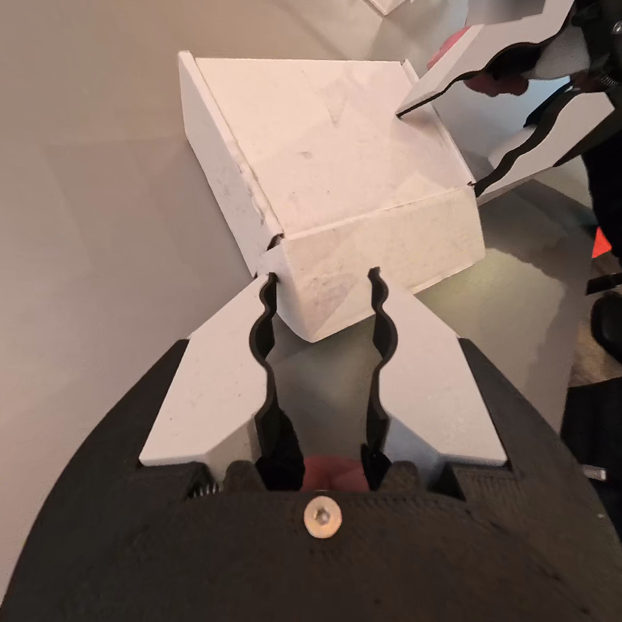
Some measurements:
Prompt: Which is the more distant of the surface at (314, 509) and the surface at (188, 218)? Tell me briefly.
Response: The surface at (188, 218) is the more distant one.

Prompt: Estimate the distance that separates the surface at (314, 509) and the surface at (0, 107). Tell me briefly.
Response: Close to 24 centimeters.

Prompt: Let me know the depth of the surface at (615, 265). Tell me briefly.
Response: Close to 173 centimeters.

Prompt: what depth is the surface at (77, 189) at
Tell me briefly.
Response: About 17 centimeters from the camera.

Prompt: If you measured straight from the surface at (542, 140) to the surface at (77, 189) with a ruler, what would you get? Tell me briefly.
Response: That's roughly 27 centimeters.

Prompt: Is it more than 10 centimeters from the camera to the surface at (0, 107)? (Y/N)
Response: Y

Prompt: From the camera, how far is the surface at (542, 140)? Tell me briefly.
Response: Approximately 19 centimeters.

